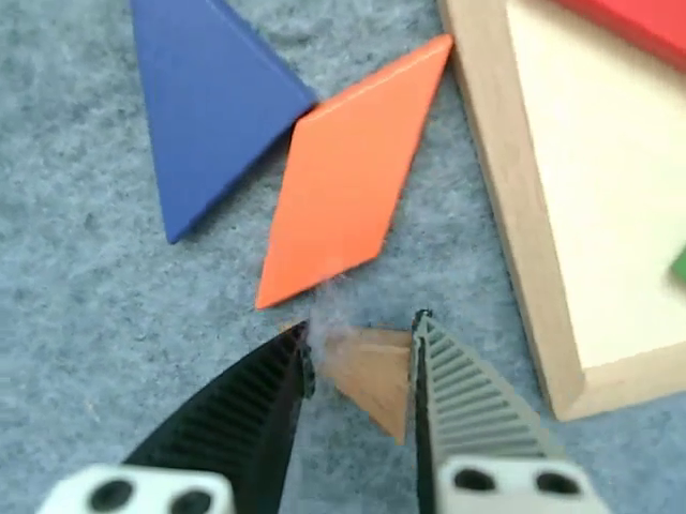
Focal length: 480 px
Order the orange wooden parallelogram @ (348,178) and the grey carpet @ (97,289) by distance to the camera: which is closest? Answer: The orange wooden parallelogram
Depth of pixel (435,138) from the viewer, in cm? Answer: ~10.7 cm
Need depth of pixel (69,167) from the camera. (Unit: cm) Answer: ~11.0 cm
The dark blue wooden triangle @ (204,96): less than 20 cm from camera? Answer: Yes
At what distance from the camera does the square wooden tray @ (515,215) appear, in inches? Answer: ~4.1 in
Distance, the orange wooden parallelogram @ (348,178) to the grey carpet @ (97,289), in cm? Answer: ~7.1 cm
